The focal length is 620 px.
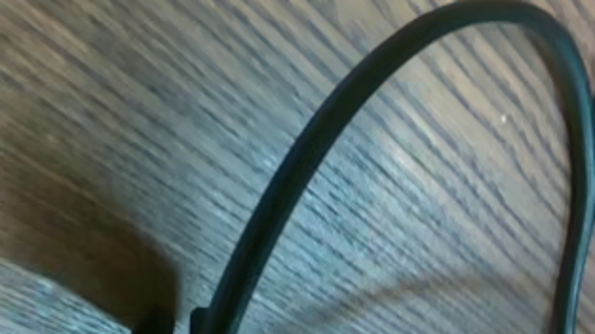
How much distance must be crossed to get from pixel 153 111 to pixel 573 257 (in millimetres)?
98

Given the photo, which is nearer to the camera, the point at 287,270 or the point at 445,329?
the point at 287,270

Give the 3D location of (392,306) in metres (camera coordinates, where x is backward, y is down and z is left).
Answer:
(-0.124, 0.026, -0.017)

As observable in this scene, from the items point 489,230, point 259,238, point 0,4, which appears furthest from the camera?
point 489,230

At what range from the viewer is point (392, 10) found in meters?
0.093

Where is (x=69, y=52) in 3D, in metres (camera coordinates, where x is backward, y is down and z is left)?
(-0.073, -0.014, 0.029)

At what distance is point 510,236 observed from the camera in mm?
129

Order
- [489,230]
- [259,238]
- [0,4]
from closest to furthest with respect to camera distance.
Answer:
[0,4], [259,238], [489,230]

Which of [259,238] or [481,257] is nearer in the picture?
[259,238]

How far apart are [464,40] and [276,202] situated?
40mm

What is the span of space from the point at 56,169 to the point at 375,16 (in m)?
0.051

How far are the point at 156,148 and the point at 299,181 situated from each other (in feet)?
0.070

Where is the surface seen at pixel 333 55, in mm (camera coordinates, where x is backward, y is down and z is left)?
(-92, -16, -5)

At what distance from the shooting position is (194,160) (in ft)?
0.293

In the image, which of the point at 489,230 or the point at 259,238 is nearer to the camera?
the point at 259,238

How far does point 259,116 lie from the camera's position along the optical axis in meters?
0.091

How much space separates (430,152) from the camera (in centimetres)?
10.9

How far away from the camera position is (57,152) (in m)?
0.079

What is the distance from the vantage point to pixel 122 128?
0.082m

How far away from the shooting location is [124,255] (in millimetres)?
91

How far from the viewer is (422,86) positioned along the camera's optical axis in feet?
0.335
